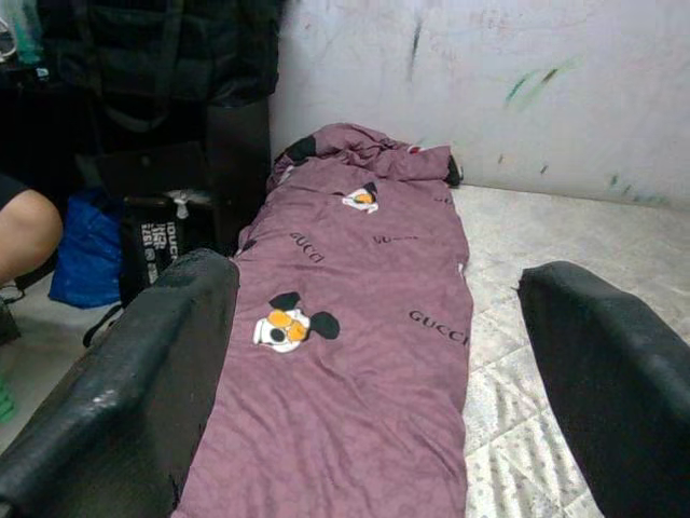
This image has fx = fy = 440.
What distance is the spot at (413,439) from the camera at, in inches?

20.2 in

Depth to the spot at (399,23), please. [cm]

115.7 cm

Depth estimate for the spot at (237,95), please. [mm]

951 mm

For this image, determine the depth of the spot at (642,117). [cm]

115.0 cm

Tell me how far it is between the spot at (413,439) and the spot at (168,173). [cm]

85.9 cm

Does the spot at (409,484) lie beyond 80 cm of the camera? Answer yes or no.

No

